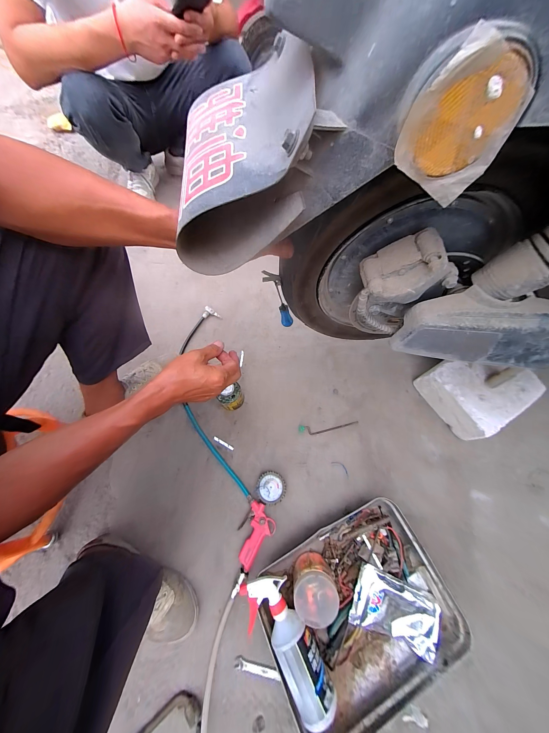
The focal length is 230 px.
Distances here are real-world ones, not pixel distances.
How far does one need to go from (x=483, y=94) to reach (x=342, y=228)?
15.9 cm

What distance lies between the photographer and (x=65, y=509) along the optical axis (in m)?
0.548

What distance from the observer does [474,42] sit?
107 mm

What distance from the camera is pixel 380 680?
436mm

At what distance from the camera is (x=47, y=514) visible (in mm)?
477

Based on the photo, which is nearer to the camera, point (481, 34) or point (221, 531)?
point (481, 34)

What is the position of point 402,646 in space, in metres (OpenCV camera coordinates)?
(0.250, 0.548, 0.456)

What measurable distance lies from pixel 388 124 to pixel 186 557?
749 millimetres

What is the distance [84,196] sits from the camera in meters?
0.262

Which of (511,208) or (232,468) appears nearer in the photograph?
(511,208)

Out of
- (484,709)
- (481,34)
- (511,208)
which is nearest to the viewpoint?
(481,34)

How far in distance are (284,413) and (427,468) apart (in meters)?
0.392

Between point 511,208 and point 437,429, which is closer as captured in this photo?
point 511,208

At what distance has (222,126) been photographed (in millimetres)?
222

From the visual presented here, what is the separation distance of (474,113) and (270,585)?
66.2 cm

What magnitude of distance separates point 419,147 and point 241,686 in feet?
2.722

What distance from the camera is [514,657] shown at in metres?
0.460

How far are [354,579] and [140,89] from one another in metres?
1.518

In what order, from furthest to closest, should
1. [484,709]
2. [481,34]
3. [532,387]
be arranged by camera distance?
[532,387] → [484,709] → [481,34]

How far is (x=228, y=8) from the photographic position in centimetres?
66.6

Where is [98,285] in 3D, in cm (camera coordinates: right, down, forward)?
(-29.1, -13.4, 38.6)

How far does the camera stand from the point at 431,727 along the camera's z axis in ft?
1.414

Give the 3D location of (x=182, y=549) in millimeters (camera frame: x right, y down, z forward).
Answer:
(-211, 420, 536)
